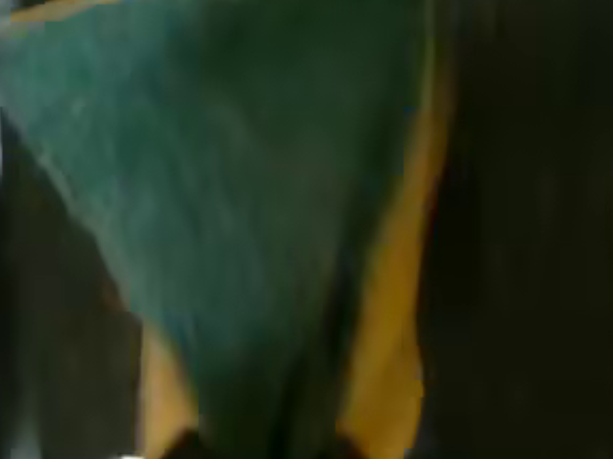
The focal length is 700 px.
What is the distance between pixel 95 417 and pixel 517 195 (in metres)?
0.112

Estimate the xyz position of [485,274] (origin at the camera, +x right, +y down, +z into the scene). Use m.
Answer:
(0.038, 0.010, 0.153)

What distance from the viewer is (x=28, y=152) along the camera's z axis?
15.1 cm

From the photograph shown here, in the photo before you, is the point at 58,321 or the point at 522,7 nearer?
the point at 522,7

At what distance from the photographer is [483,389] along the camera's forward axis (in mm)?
159

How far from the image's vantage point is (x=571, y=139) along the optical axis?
0.145m

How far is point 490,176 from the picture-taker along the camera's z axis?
0.148 meters

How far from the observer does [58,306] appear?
161mm

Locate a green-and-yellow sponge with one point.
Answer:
(248,199)

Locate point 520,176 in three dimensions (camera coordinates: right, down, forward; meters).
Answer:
(0.044, -0.011, 0.147)

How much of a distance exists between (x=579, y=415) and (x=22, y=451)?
13.3cm

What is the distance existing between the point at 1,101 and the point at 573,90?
4.76 inches

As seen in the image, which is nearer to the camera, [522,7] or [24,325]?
[522,7]

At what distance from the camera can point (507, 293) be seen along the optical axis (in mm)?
153

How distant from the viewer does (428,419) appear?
162 millimetres

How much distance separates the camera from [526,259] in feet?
0.496
